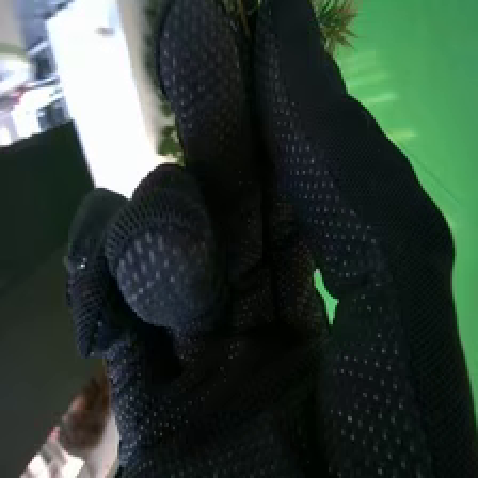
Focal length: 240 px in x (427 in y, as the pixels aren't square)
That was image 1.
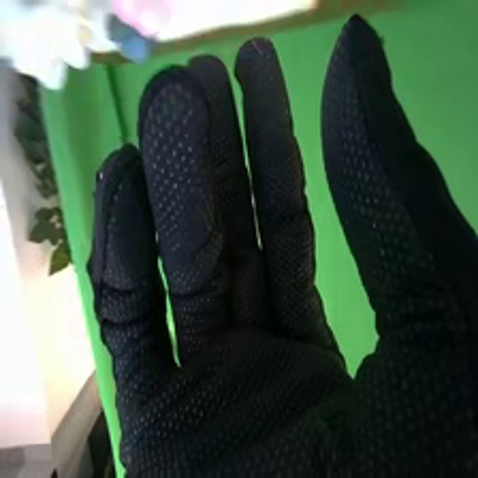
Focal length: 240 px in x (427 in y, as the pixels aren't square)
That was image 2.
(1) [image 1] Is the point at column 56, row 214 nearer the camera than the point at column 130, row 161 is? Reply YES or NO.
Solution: YES
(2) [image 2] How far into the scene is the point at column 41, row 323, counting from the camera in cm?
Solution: 202.8 centimeters
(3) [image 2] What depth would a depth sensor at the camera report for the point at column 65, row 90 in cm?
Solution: 69.8 centimeters
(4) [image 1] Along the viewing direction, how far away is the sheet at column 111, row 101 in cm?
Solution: 220.6 centimeters
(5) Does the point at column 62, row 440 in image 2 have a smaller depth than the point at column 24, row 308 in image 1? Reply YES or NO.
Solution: NO
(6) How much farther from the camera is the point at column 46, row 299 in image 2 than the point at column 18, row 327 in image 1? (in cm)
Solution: 156.0 centimeters
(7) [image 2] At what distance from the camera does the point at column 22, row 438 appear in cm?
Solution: 202.6 centimeters
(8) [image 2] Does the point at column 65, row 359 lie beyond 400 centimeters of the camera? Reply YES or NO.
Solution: NO
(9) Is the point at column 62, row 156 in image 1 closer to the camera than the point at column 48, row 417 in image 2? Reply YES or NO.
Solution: YES
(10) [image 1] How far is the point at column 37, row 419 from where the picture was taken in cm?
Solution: 52.2 centimeters
